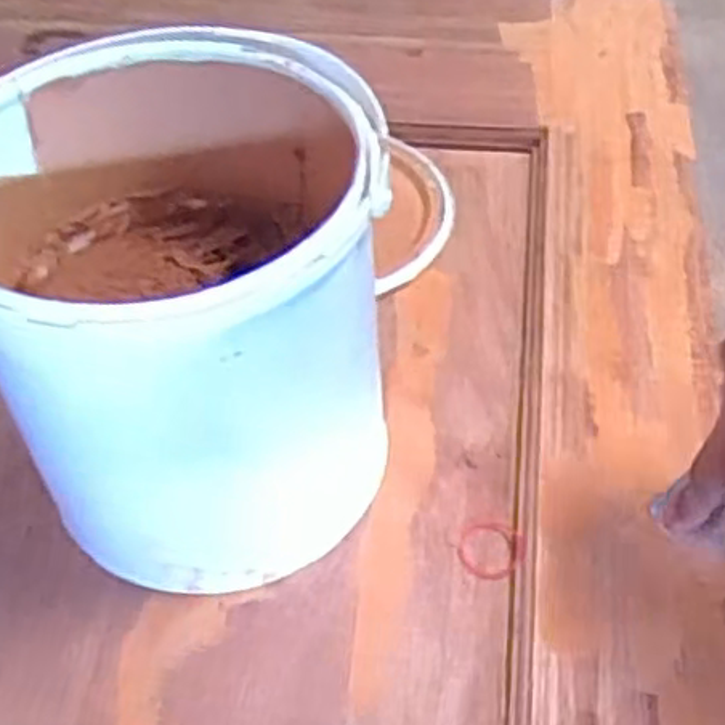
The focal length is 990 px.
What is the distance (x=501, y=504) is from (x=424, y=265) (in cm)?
18.0

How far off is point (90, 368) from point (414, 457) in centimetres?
21.2

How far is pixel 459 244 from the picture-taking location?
0.63 meters

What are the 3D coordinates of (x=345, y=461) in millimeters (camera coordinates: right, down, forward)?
(-8, 47, 469)

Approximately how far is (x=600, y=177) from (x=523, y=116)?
87mm

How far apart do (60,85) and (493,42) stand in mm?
441

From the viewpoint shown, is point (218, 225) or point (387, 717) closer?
point (387, 717)

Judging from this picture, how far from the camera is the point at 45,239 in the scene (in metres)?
0.50

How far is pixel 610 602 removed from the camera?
458mm

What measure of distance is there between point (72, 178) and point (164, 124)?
2.02 inches

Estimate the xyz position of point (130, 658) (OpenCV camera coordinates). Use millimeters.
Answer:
(-108, 138, 459)

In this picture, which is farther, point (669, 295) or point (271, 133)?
point (669, 295)

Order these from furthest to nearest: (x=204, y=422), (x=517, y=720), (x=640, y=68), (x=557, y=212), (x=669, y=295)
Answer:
(x=640, y=68)
(x=557, y=212)
(x=669, y=295)
(x=517, y=720)
(x=204, y=422)

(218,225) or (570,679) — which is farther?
(218,225)

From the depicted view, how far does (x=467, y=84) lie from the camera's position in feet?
2.48

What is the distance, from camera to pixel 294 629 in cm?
46.2

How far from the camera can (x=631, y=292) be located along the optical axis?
0.60 meters

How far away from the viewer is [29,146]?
464 mm

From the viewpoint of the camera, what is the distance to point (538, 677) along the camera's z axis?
0.44m

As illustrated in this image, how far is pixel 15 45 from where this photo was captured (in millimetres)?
830

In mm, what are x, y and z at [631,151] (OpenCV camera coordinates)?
(189, -148, 695)

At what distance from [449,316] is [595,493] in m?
0.15

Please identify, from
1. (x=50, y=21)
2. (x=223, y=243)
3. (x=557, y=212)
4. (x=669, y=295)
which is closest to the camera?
(x=223, y=243)
